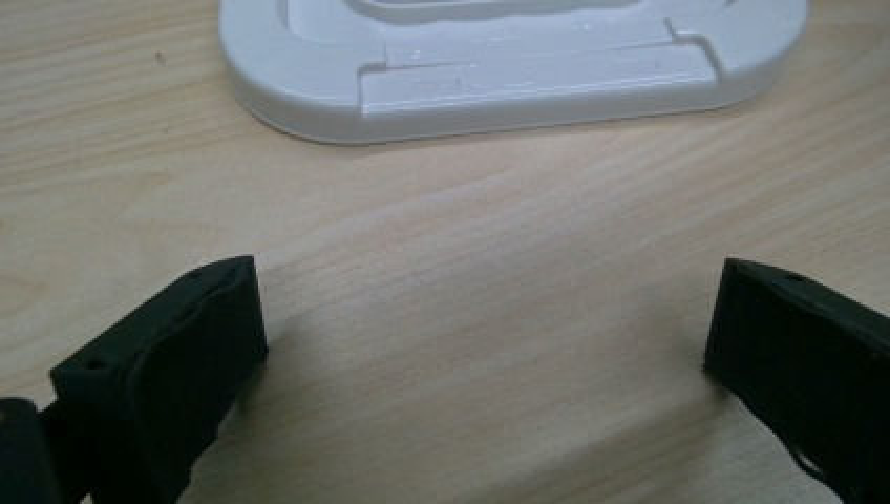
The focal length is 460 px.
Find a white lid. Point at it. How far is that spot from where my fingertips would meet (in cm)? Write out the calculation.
Where the fingertips would meet: pixel (486, 278), depth ≈ 11.2 cm
White lid: pixel (359, 70), depth ≈ 11.6 cm
Forward = object depth - fingertip depth = 11.6 - 11.2 = 0.4 cm
Right of the fingertips ≈ -3.2 cm
Down from the fingertips ≈ -5.3 cm
Straight-line distance = √(forward² + right² + down²) = √(0.4² + (-3.2)² + (-5.3)²) = 6.2 cm
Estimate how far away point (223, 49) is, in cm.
12.0
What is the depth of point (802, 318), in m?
0.060
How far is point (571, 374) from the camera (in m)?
0.095
